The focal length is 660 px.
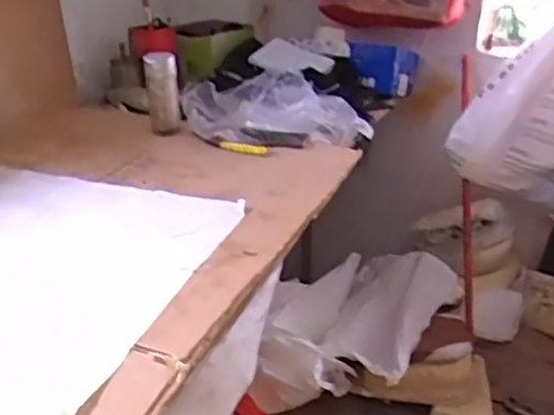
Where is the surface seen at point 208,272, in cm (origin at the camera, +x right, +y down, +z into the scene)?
(-11.2, 10.7, 107.8)

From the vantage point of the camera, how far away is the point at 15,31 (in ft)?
5.46

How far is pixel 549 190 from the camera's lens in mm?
1963

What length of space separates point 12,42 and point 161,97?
0.40 m

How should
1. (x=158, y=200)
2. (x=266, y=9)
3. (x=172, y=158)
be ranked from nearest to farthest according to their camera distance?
(x=158, y=200) → (x=172, y=158) → (x=266, y=9)

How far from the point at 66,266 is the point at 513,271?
144.0 centimetres

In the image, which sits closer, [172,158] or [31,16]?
[172,158]

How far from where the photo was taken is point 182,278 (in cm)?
122.7

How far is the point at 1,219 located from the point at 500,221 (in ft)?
4.70

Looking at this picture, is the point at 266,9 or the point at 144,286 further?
the point at 266,9

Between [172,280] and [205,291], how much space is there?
20.8 centimetres

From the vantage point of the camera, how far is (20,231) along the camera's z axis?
119.5 cm

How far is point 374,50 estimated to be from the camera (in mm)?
2153

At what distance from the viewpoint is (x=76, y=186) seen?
1.33 meters

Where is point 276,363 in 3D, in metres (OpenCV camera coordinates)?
(-0.002, 0.403, 1.716)

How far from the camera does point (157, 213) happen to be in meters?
1.23

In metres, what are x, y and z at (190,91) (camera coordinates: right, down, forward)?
(-0.225, -0.304, 1.724)

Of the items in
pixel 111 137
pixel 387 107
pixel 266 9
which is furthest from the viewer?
pixel 266 9

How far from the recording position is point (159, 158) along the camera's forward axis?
1.52 m

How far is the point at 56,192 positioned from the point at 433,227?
1.38 meters

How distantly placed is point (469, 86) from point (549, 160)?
334 millimetres

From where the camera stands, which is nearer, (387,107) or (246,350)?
(246,350)

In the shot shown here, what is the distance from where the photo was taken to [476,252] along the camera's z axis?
2092mm
